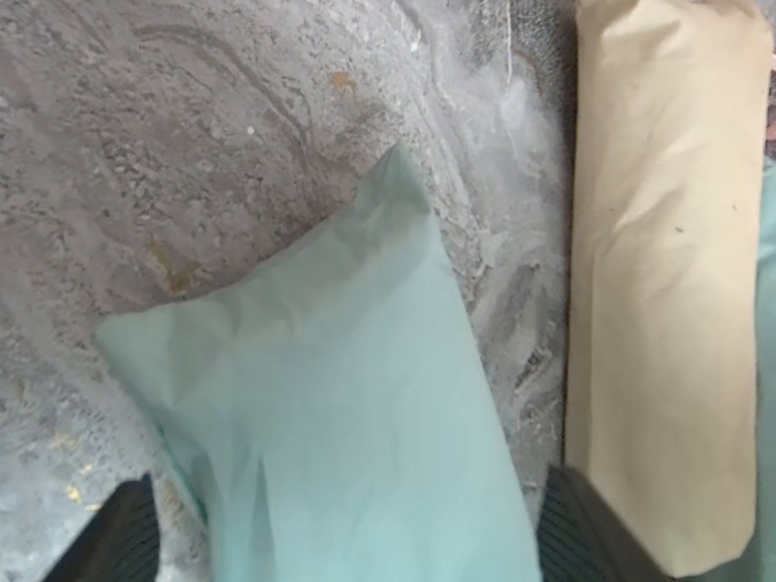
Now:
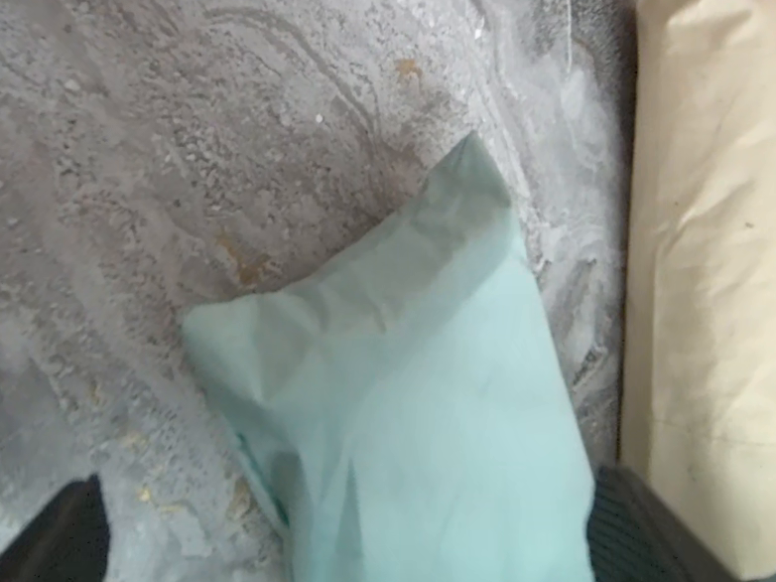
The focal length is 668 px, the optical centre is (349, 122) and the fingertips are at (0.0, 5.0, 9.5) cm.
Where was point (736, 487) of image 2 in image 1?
[668, 485]
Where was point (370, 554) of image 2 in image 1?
[281, 549]
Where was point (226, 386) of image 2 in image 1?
[139, 390]
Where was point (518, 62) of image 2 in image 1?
[456, 73]
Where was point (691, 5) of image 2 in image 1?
[623, 17]
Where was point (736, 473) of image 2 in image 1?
[668, 471]
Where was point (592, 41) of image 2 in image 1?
[533, 52]
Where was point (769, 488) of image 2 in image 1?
[701, 486]
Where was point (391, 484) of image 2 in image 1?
[301, 481]
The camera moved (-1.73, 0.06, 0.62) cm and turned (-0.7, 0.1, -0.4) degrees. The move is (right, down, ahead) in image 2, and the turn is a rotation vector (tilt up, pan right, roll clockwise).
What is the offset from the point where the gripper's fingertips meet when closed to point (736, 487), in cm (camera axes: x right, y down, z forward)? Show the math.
Same point in image 1: (668, 485)
Lens distortion: small
With the camera's turn undone = (668, 485) rotated by (0.7, -0.1, 0.4) degrees = (662, 476)
Disparity in x = 662 - 736 = -74 px
Pixels from centre = 662 - 349 = 313 px
Depth = (focal length * move right - pixels from centre * move ahead) / disparity = (668 * (-1.73) - 313 * 0.62) / (-74) = (-1155.64 - 194.06) / (-74) = -1349.7 / (-74) = 18.2 cm
Right of the camera ≈ 10.6 cm
Down from the camera ≈ 9.3 cm
Offset = (right, down, depth) - fingertips = (10.6, 9.3, 18.2) - (0.0, 5.0, 9.5) = (10.6, 4.3, 8.7) cm
Between the fingers? no
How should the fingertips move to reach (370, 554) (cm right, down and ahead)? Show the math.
Same point in image 1: (281, 549)
Lens distortion: small
With the camera's turn undone = (281, 549) rotated by (0.7, -0.1, 0.4) degrees = (277, 537)
Disparity in x = 277 - 370 = -93 px
Pixels from centre = 277 - 349 = -72 px
Depth = (focal length * move right - pixels from centre * move ahead) / disparity = (668 * (-1.73) - (-72) * 0.62) / (-93) = (-1155.64 - (-44.64)) / (-93) = -1111 / (-93) = 11.9 cm
Right of the camera ≈ 0.4 cm
Down from the camera ≈ 7.2 cm
Offset = (right, down, depth) - fingertips = (0.4, 7.2, 11.9) - (0.0, 5.0, 9.5) = (0.4, 2.2, 2.4) cm
Between the fingers? no
